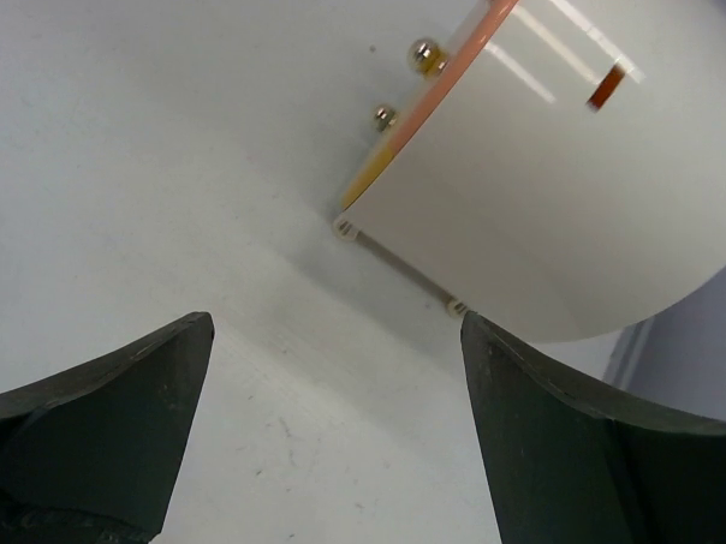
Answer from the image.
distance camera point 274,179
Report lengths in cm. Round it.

39 centimeters

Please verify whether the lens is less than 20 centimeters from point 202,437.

No

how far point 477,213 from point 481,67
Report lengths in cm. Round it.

7 centimeters

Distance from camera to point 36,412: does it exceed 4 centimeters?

Yes

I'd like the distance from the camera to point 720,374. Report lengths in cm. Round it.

44 centimeters

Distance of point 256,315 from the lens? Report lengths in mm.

361 millimeters

